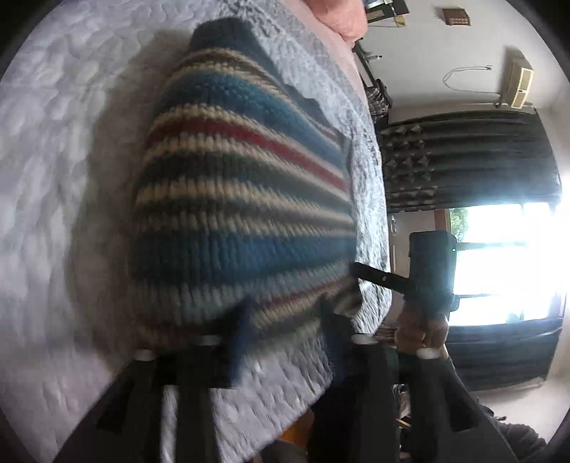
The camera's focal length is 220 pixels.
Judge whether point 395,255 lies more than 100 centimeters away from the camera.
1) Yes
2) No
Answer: 1
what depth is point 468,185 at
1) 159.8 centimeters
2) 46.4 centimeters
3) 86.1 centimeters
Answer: 1
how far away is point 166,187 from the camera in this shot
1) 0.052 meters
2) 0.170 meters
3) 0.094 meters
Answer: 3
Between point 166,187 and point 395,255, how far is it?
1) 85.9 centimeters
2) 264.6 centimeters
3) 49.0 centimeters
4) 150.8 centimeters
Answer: 2
